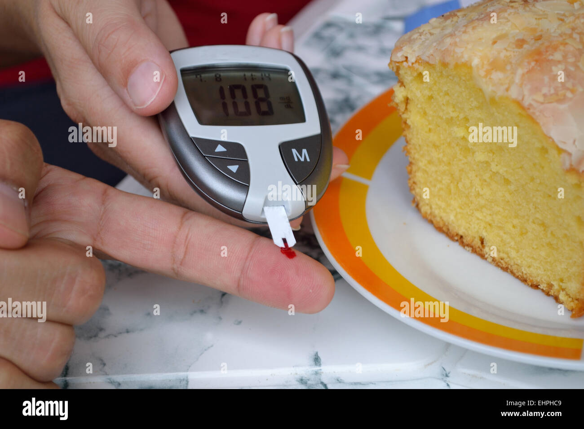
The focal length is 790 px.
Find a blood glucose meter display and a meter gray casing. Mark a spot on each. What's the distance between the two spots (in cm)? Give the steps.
Blood glucose meter display: pixel (242, 95), depth ≈ 30.4 cm
Meter gray casing: pixel (251, 139), depth ≈ 28.9 cm
Offset in the image plane ≈ 1.9 cm
Depth offset = 30.4 - 28.9 = 1.5 cm
Total distance = sqrt(offset in the image plane^2 + depth offset^2) = sqrt(1.9^2 + 1.5^2) = 2.4 cm
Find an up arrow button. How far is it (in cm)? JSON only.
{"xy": [220, 149], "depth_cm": 28.6}
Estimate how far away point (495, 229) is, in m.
0.313
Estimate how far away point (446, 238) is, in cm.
32.7
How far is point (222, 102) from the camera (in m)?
0.301
